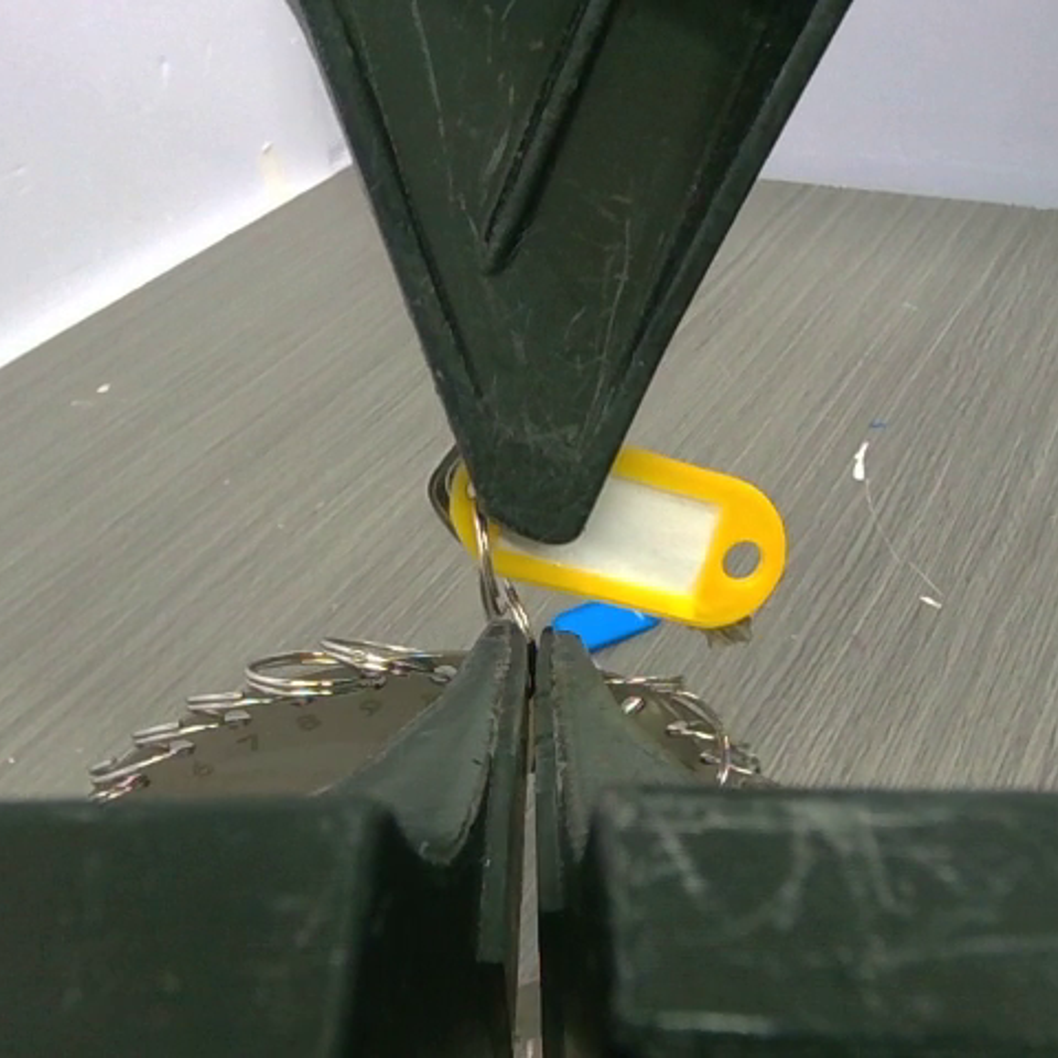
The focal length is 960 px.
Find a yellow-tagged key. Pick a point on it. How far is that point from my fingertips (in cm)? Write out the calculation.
Where the fingertips would meet: at (530, 649), depth ≈ 14.9 cm
Yellow-tagged key: at (679, 549), depth ≈ 13.2 cm
Forward = object depth − fingertip depth = 13.2 − 14.9 = -1.7 cm
Right of the fingertips ≈ 2.1 cm
Down from the fingertips ≈ -1.6 cm
Straight-line distance = √(forward² + right² + down²) = √((-1.7)² + 2.1² + (-1.6)²) = 3.1 cm
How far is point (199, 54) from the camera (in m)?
0.729
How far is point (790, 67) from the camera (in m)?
0.104
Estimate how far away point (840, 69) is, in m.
0.619
